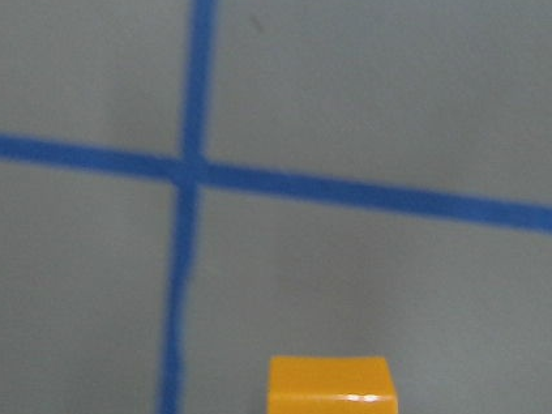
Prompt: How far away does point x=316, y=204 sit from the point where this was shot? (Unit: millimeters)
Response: 228 mm from the camera.

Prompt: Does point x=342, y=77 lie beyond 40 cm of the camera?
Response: nope

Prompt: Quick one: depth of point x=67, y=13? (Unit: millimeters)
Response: Roughly 228 mm.

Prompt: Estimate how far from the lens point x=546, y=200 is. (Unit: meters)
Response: The depth is 0.220 m.

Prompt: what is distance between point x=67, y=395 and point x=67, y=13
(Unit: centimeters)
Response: 15.1 cm

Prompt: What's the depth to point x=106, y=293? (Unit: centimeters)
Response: Maybe 24.0 cm.

